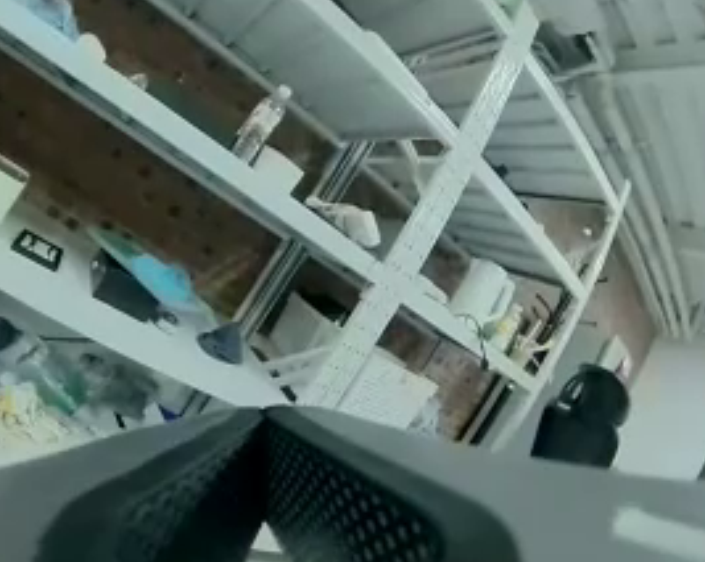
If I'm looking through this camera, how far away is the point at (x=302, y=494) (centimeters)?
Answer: About 10 centimetres
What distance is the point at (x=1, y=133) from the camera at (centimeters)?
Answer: About 86 centimetres
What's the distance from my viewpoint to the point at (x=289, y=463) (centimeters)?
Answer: About 11 centimetres
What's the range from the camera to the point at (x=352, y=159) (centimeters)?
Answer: About 150 centimetres
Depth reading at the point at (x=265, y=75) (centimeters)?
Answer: About 123 centimetres
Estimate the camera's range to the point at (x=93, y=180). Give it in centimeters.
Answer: About 108 centimetres
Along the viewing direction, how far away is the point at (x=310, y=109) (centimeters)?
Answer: About 134 centimetres
